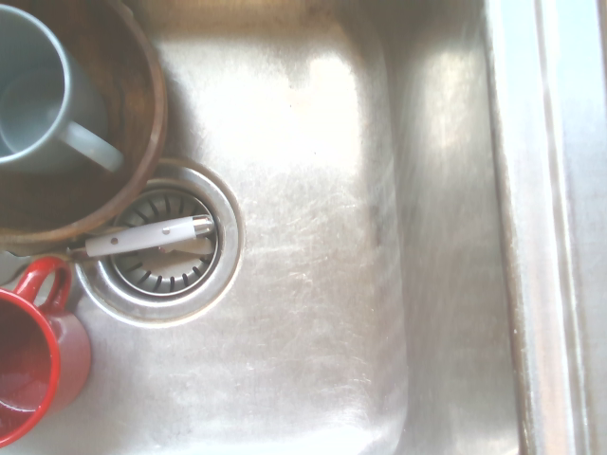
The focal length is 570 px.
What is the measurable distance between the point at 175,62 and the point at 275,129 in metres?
0.070

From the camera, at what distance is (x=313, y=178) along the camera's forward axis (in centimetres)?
33.7

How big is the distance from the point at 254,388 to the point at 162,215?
11.3 cm

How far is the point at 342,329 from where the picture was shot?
333 mm

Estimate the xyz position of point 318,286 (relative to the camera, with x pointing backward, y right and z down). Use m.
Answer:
(-0.333, 0.009, 0.034)

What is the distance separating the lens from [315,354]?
33.1 centimetres

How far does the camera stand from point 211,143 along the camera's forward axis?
336mm

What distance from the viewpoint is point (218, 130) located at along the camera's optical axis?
1.104ft

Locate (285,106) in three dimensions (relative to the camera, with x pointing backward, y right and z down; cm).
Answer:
(-33.8, -1.1, -7.2)

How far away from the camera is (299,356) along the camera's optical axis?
0.330m

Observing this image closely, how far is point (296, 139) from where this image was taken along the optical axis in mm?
338

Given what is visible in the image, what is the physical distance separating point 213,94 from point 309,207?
8.7 cm

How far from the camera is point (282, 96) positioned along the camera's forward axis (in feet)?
1.110

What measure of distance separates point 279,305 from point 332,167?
0.087 meters

